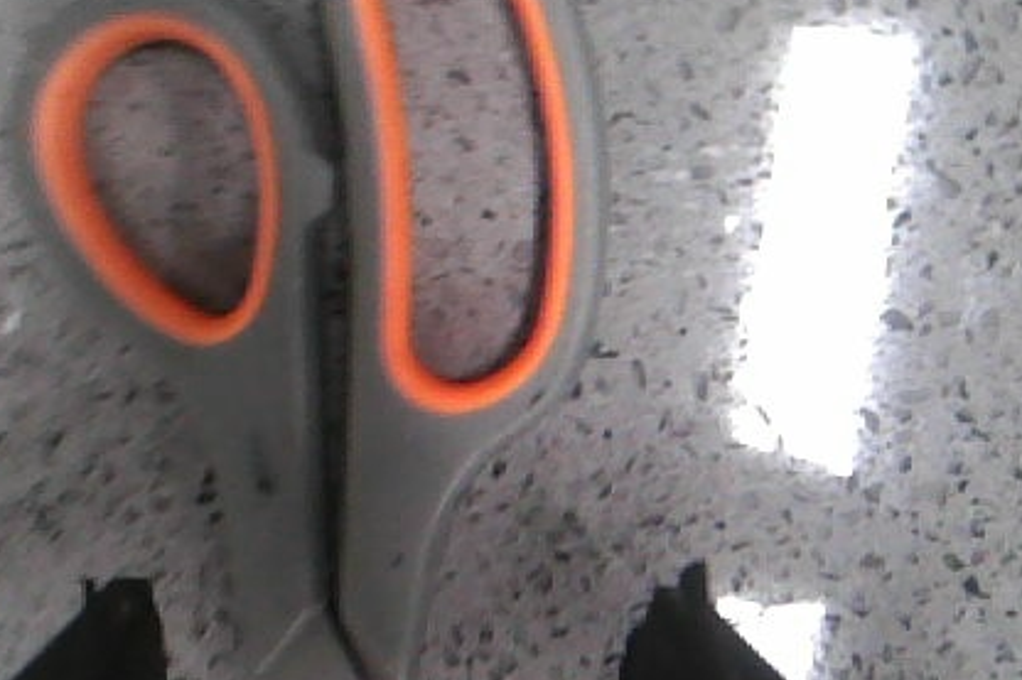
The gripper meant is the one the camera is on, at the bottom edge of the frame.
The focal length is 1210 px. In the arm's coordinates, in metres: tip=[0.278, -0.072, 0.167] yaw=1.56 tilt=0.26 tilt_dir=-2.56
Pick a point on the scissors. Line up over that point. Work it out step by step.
Scissors: pixel (352, 401)
Where the gripper would land: (441, 535)
Gap right in the picture ≈ -0.012 m
Gap up in the picture ≈ 0.017 m
Picture right, in the arm's axes = (cos(yaw), sin(yaw)) = (cos(1.56), sin(1.56)) = (0.011, 1.000)
Picture up, in the arm's axes = (-sin(yaw), cos(yaw)) = (-1.000, 0.011)
Move = gap right × picture right + gap up × picture up = -0.012 × (0.011, 1.000) + 0.017 × (-1.000, 0.011) = (-0.017, -0.012) m
Target = tip + move = (0.278, -0.072) + (-0.017, -0.012) = (0.261, -0.084) m
Distance to move = √((-0.017)² + (-0.012)²) = 0.021 m
Lined up before the move (within 0.02 m)? 0.021 ≥ 0.02, so no
